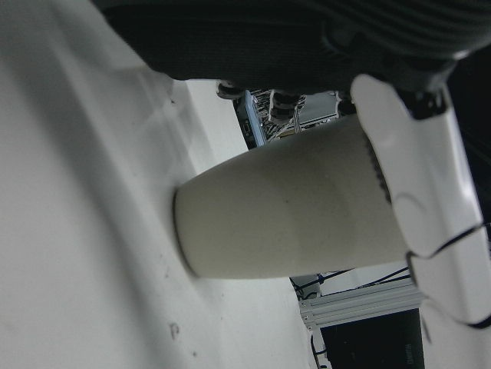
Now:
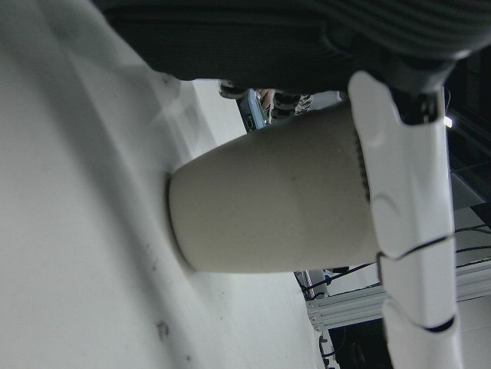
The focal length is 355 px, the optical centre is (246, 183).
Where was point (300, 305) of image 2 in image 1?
[293, 305]
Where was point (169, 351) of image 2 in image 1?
[179, 348]
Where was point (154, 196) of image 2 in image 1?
[164, 210]
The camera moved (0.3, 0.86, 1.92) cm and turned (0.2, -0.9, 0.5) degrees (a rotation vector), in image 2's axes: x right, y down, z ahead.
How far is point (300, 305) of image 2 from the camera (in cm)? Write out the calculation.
Match in image 1: (293, 305)
Lens distortion: small
With the camera's turn undone = (293, 305) rotated by (-0.2, 0.9, -0.5) degrees = (300, 306)
Parallax in y = 306 − 305 = 1 px, too small to triangulate
Estimated depth ≈ 63.4 cm
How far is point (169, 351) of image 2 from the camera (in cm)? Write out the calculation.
Match in image 1: (179, 348)
Lens distortion: small
With the camera's turn undone = (179, 348) rotated by (-0.2, 0.9, -0.5) degrees = (186, 350)
Parallax in x = 186 − 169 = 17 px
Pixels from centre = 186 − 246 = -60 px
Depth = (focal length × move right − pixels from centre × move ahead) ÷ parallax = (355 × 0.3 − (-60) × 1.92) ÷ 17 = (106.5 − (-115.2)) ÷ 17 = 221.7 ÷ 17 = 13.0 cm
